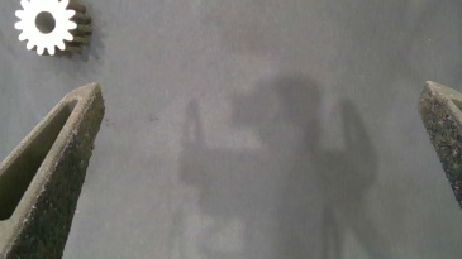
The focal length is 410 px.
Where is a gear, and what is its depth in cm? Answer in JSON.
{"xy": [53, 24], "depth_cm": 27.3}
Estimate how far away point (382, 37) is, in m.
0.26
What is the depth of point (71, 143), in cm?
10.0
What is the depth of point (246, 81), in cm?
27.6
